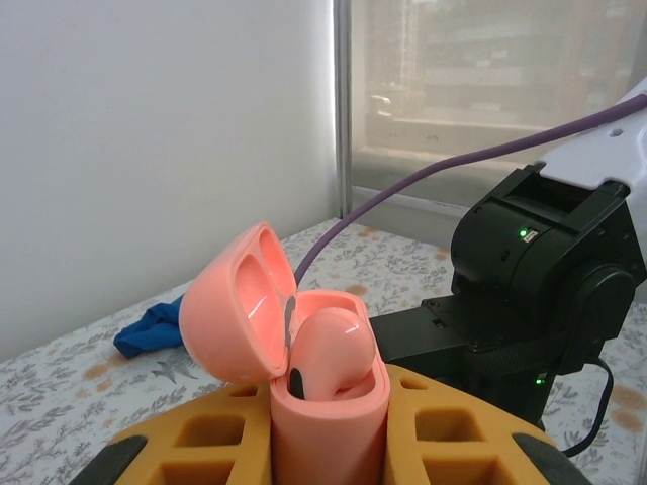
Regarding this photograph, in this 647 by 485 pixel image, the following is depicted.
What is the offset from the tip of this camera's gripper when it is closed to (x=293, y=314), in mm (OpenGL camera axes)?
(-8, 18, -1)

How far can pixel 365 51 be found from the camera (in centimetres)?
93.5

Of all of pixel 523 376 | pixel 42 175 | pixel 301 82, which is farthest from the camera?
pixel 301 82

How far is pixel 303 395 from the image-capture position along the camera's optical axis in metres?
0.068

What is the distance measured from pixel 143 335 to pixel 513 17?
0.834m

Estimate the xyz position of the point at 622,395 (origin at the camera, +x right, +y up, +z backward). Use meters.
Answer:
(0.365, -0.184, -0.474)

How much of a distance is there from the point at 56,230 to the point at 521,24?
880 millimetres

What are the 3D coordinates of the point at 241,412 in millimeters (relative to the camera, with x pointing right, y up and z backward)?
(-14, -31, -72)

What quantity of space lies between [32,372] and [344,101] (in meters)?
0.822

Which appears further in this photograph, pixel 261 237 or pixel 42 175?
pixel 42 175

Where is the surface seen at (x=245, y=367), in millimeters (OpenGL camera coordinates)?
(-12, -20, -65)

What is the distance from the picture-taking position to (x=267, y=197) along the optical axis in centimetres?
92.6

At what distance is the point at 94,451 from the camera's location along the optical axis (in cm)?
43.3

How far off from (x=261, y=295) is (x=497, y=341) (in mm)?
160

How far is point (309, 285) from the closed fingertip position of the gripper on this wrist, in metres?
0.653

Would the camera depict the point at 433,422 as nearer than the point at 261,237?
Yes

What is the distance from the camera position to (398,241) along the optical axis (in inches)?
35.83

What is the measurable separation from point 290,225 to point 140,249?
0.381 meters

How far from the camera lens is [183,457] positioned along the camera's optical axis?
0.062m

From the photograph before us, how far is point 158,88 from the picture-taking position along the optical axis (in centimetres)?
68.0

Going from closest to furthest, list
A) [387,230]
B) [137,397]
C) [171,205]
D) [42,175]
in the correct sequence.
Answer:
[137,397]
[42,175]
[171,205]
[387,230]

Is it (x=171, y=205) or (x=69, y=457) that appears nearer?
(x=69, y=457)

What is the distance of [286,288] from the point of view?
0.336 ft

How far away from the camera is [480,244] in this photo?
8.62 inches

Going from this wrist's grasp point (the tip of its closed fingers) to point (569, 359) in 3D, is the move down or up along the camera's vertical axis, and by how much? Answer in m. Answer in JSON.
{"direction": "down", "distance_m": 0.022}

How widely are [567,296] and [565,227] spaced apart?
0.105ft

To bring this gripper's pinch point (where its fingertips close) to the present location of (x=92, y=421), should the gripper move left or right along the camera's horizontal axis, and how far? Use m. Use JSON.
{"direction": "left", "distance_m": 0.272}
